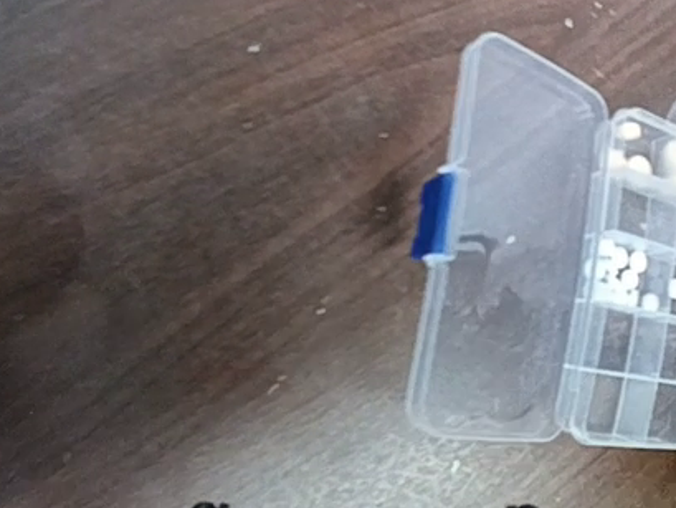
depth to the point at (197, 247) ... 17.5 centimeters
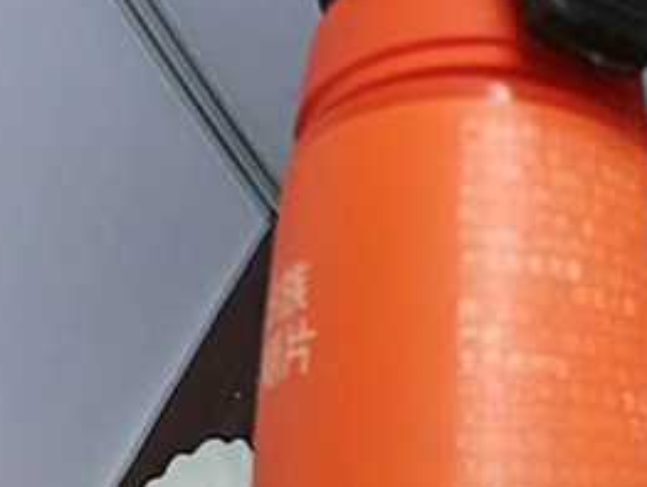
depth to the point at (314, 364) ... 8.7 centimeters
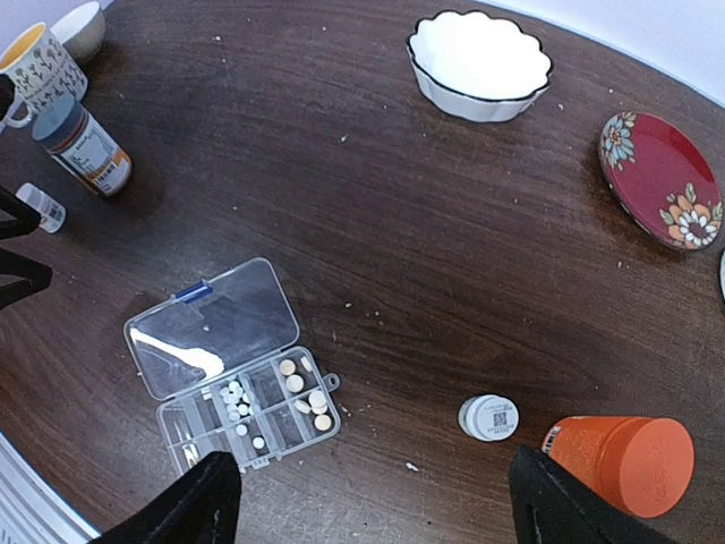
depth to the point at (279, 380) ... 25.9 centimeters
